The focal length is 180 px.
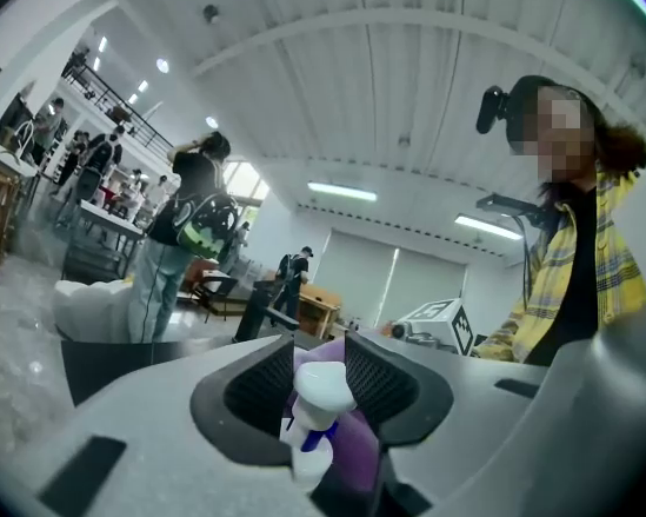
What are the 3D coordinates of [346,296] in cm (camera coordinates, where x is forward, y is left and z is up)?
(424.4, -56.7, -90.9)

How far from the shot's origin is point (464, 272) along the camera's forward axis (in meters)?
3.603

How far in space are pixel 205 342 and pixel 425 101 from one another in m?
2.305

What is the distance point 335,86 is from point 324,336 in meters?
4.009

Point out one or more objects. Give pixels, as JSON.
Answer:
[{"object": "soap dispenser", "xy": [321, 390]}]

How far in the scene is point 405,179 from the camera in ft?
7.942

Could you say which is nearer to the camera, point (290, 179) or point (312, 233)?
point (290, 179)

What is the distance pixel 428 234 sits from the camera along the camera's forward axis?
3.836 meters

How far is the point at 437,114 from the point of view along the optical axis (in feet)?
4.302

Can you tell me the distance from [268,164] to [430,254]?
4013 millimetres

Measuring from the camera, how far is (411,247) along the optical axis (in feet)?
13.091

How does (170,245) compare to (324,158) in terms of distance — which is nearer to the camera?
(170,245)

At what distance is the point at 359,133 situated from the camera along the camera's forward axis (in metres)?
1.953

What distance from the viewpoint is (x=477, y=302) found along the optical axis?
330.5 centimetres

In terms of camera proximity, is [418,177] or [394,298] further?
[394,298]

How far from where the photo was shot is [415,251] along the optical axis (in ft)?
13.057

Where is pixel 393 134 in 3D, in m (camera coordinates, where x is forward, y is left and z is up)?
(1.787, -0.860, 1.466)

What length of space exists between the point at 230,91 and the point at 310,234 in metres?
3.547
